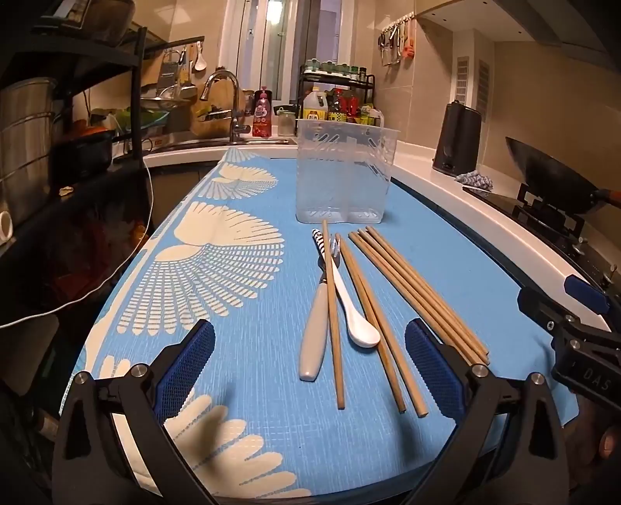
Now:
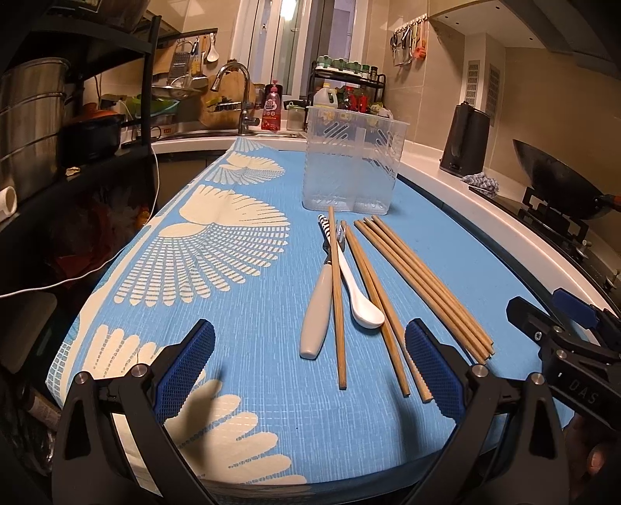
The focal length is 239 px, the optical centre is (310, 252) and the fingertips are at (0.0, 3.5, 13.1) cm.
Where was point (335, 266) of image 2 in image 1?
[331, 283]
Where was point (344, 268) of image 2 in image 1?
[339, 286]
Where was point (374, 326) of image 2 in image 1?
[370, 345]
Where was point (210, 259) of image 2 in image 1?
[207, 282]
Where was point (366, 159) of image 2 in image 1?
[358, 163]
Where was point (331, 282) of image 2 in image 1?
[327, 301]
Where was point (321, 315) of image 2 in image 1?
[318, 335]
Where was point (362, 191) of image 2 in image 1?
[355, 199]
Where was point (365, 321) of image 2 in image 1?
[361, 341]
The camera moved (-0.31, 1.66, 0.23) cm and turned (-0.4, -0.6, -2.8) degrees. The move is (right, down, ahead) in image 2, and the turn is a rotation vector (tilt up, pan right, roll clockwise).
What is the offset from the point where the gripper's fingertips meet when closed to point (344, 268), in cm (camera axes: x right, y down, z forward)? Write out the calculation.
In image 1: (339, 286)
Lens distortion: small
Corrected for the turn = (339, 286) rotated by (0.4, 0.6, 2.8) degrees = (340, 286)
Shift in y = 286 - 268 = 18 px
Pixels from centre = 286 - 252 = 34 px
Depth = (focal length · move down - pixels from centre · move ahead) / shift = (239 · 1.66 - 34 · 0.23) / 18 = (396.74 - 7.82) / 18 = 388.92 / 18 = 21.6 cm
Right of the camera = (x - centre x) · depth / focal length = (344 - 310) · 21.6 / 239 = 3.1 cm
Down from the camera = (y - centre y) · depth / focal length = (268 - 252) · 21.6 / 239 = 1.4 cm
From the fingertips = (right, down, depth) - fingertips = (3.1, 1.4, 21.6) - (0.0, 3.5, 13.1) = (3.1, -2.1, 8.5) cm
Between the fingers? no
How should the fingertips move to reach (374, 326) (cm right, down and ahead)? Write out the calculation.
In image 1: (370, 345)
Lens distortion: too large to triangulate
Estimated depth ≈ 15.8 cm
Right of the camera ≈ 4.5 cm
Down from the camera ≈ 5.2 cm
From the fingertips = (right, down, depth) - fingertips = (4.5, 5.2, 15.8) - (0.0, 3.5, 13.1) = (4.5, 1.7, 2.7) cm
Between the fingers? no
